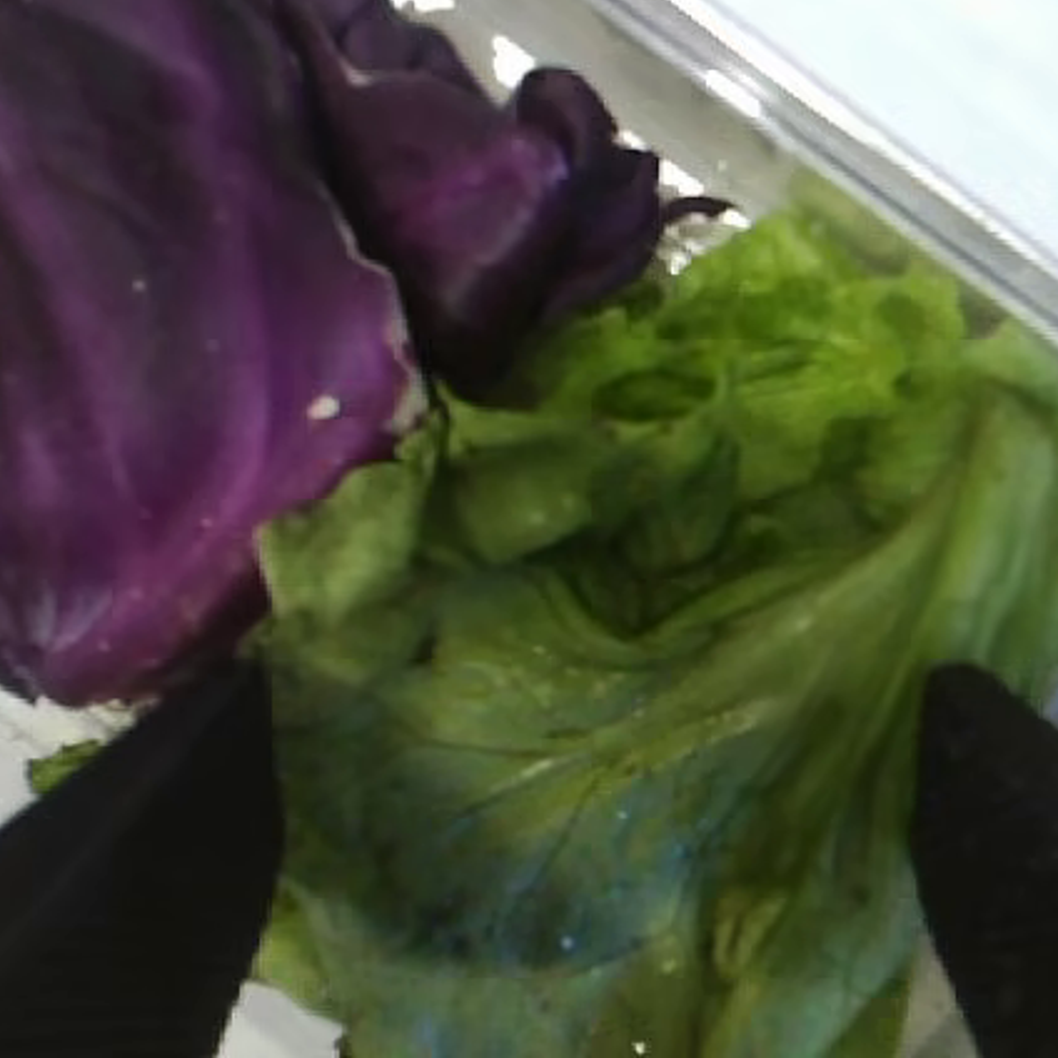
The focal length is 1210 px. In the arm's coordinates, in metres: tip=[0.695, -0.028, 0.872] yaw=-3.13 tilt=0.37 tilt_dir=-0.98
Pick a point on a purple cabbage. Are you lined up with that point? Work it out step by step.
Purple cabbage: at (133, 153)
Spot straight below the gripper: (624, 711)
Error right in the picture ≈ -0.049 m
Error up in the picture ≈ 0.060 m
Picture right, in the arm's axes = (cos(yaw), sin(yaw)) = (cos(-3.13), sin(-3.13)) = (-1.000, -0.012)
Picture up, in the arm's axes = (-sin(yaw), cos(yaw)) = (0.012, -1.000)
Move = error right × picture right + error up × picture up = -0.049 × (-1.000, -0.012) + 0.060 × (0.012, -1.000) = (0.050, -0.059) m
New position = tip + move = (0.695, -0.028) + (0.050, -0.059) = (0.745, -0.087) m
Distance to move = √(0.050² + (-0.059)²) = 0.077 m
Lined up (within 0.02 m)? 0.077 ≥ 0.02, so no
